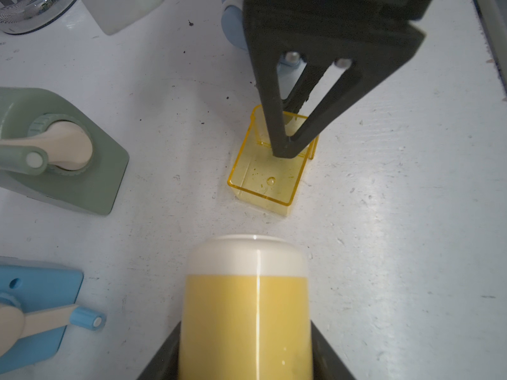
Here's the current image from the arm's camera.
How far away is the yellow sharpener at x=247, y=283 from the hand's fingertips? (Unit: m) 0.038 metres.
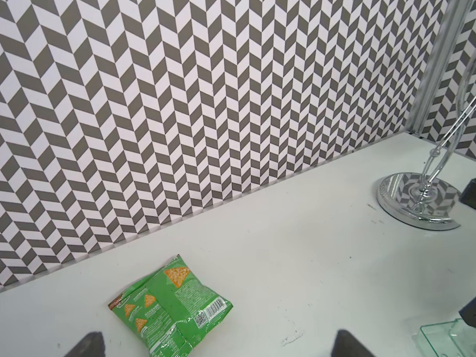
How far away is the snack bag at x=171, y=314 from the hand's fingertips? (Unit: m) 0.294 metres.
